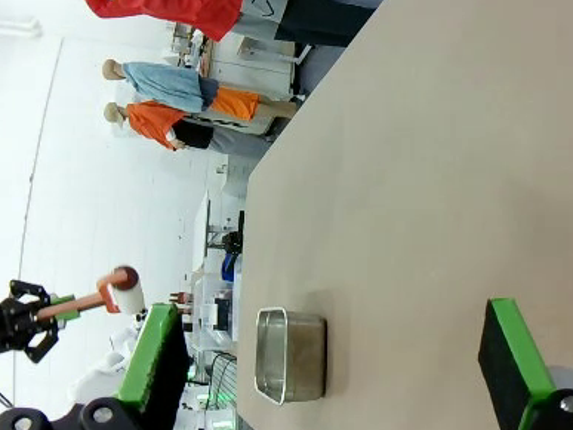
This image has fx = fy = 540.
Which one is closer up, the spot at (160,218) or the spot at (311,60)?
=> The spot at (311,60)
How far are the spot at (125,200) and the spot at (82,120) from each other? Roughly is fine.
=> 0.9 m
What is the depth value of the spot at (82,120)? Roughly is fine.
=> 5.0 m
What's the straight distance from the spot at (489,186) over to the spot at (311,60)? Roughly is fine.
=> 4.2 m
